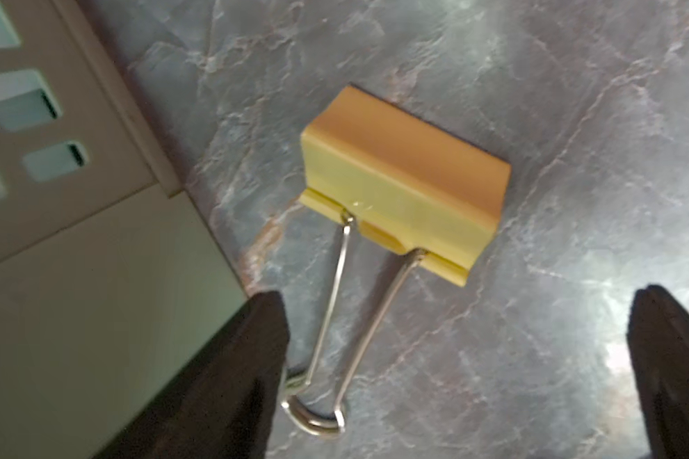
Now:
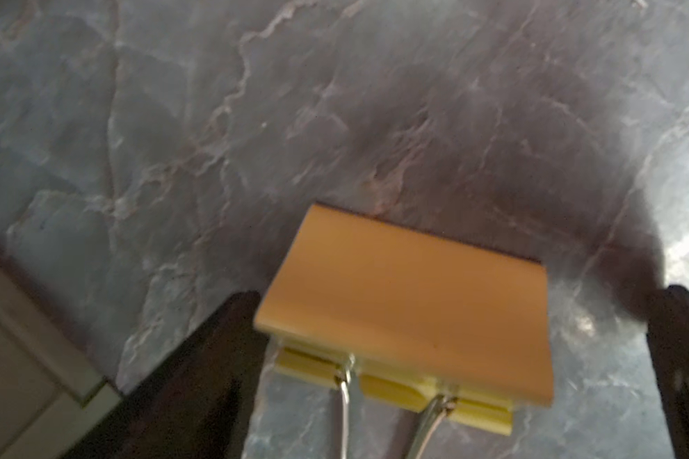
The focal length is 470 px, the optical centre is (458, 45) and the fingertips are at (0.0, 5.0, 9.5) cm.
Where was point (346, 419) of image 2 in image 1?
[342, 261]
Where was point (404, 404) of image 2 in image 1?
[389, 247]
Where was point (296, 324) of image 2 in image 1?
[328, 143]
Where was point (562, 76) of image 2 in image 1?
[544, 21]
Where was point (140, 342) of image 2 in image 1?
[203, 170]
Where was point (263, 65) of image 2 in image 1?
out of view
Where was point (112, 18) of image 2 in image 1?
out of view
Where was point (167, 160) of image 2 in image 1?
[251, 34]
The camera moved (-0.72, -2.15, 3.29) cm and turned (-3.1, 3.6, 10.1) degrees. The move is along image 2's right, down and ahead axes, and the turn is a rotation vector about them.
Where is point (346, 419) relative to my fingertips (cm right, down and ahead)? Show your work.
In image 1: (342, 261)
Lens distortion: small
Corrected for the turn = (342, 261) rotated by (3.1, -3.6, -10.1) degrees = (351, 253)
Shift in y = 253 - 419 = -166 px
Pixels from centre = 253 - 45 = 208 px
Depth = (focal length * move down - pixels from centre * move ahead) / shift = (470 * (-2.15) - 208 * 3.29) / (-166) = (-1010.5 - 684.32) / (-166) = -1694.82 / (-166) = 10.2 cm
Right of the camera: about -2.4 cm
Down from the camera: about 7.6 cm
Offset = (right, down, depth) - fingertips = (-2.4, 7.6, 10.2) - (0.0, 5.0, 9.5) = (-2.4, 2.6, 0.7) cm
Between the fingers? no
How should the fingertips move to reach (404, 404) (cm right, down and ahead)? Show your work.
In image 1: (389, 247)
Lens distortion: small
Corrected for the turn = (389, 247) rotated by (3.1, -3.6, -10.1) degrees = (395, 231)
Shift in y = 231 - 404 = -173 px
Pixels from centre = 231 - 45 = 186 px
Depth = (focal length * move down - pixels from centre * move ahead) / shift = (470 * (-2.15) - 186 * 3.29) / (-173) = (-1010.5 - 611.94) / (-173) = -1622.44 / (-173) = 9.4 cm
Right of the camera: about -1.1 cm
Down from the camera: about 6.7 cm
Offset = (right, down, depth) - fingertips = (-1.1, 6.7, 9.4) - (0.0, 5.0, 9.5) = (-1.1, 1.7, -0.1) cm
Between the fingers? maybe
